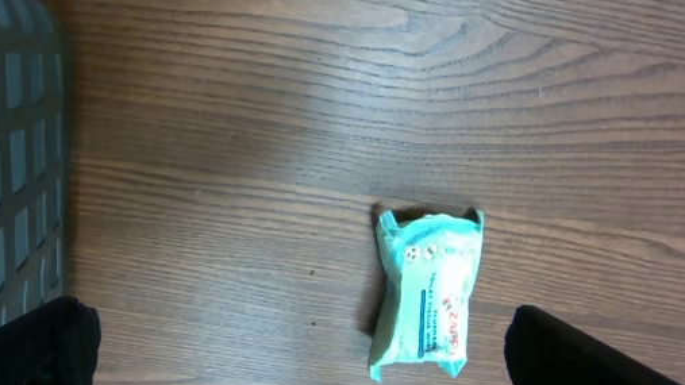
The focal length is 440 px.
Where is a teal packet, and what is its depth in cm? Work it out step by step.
Location: (428, 246)
Edges: (422, 360), (430, 215)
Size in pixels = √((430 − 422)² + (360 − 215)²) = 145 px
True size ≈ 10.1 cm
Depth = focal length × true size / size in pixels = 440 × 10.1 / 145 = 30.6 cm
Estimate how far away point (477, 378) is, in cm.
34.6
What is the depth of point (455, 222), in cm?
28.9
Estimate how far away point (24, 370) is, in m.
0.075
